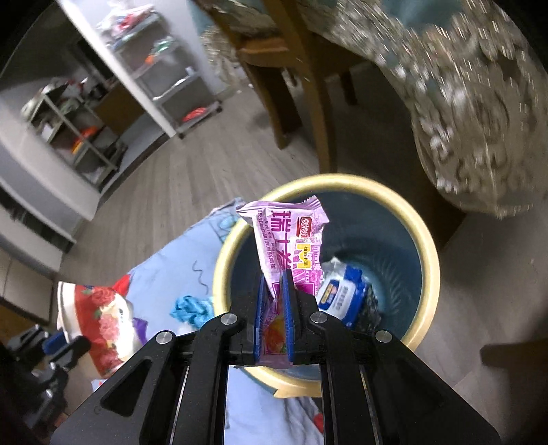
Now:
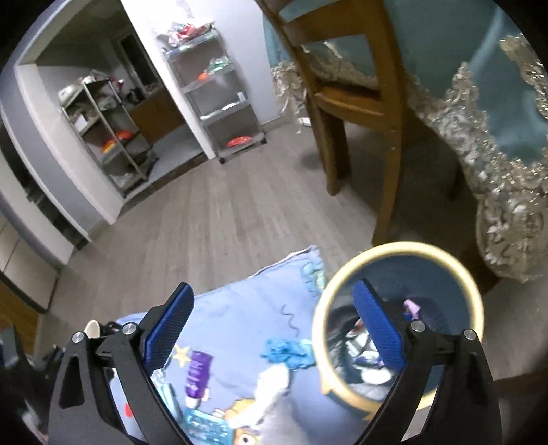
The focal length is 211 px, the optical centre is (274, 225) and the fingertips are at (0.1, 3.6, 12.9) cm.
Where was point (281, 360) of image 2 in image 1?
[185, 318]
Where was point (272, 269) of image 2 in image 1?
[193, 227]
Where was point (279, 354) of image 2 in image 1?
[183, 312]
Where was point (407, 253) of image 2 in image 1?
[325, 187]
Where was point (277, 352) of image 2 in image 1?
[182, 309]
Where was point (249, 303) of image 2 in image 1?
[172, 264]
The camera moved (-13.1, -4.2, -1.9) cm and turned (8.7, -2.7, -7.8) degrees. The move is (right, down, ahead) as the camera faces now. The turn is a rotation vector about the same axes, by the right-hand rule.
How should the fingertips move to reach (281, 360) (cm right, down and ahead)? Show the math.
In image 1: (185, 318)
Lens distortion: too large to triangulate
Estimated depth ≈ 24.6 cm
Right of the camera ≈ 0.9 cm
Down from the camera ≈ 18.4 cm
Offset = (right, down, depth) - fingertips = (0.9, 18.4, 24.6) - (0.1, 3.6, 12.9) = (0.8, 14.8, 11.7) cm
Between the fingers? no
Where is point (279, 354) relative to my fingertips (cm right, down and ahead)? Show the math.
In image 1: (183, 312)
Lens distortion: too large to triangulate
Estimated depth ≈ 24.9 cm
Right of the camera ≈ 0.7 cm
Down from the camera ≈ 17.5 cm
Offset = (right, down, depth) - fingertips = (0.7, 17.5, 24.9) - (0.1, 3.6, 12.9) = (0.6, 13.9, 12.0) cm
Between the fingers? no
